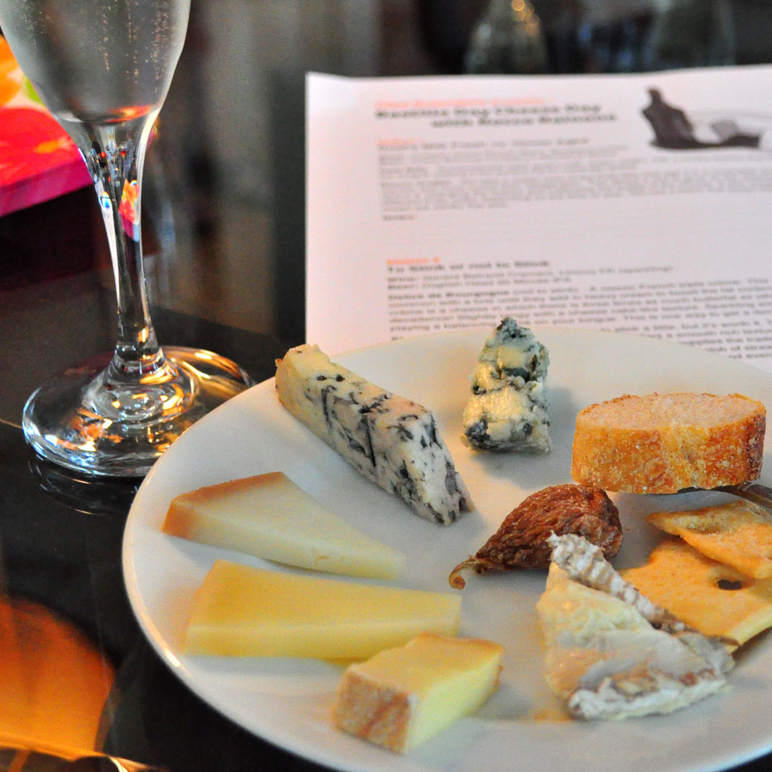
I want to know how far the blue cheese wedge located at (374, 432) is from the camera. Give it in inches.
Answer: 15.2 inches.
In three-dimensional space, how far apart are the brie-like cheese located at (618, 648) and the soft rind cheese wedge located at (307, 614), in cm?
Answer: 7.1 centimeters.
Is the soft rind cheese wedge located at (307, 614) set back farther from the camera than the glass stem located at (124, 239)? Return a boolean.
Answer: False
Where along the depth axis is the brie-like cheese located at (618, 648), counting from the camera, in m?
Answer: 0.311 meters.
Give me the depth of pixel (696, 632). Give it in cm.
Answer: 31.5 centimeters.
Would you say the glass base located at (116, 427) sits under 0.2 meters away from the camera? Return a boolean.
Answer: False
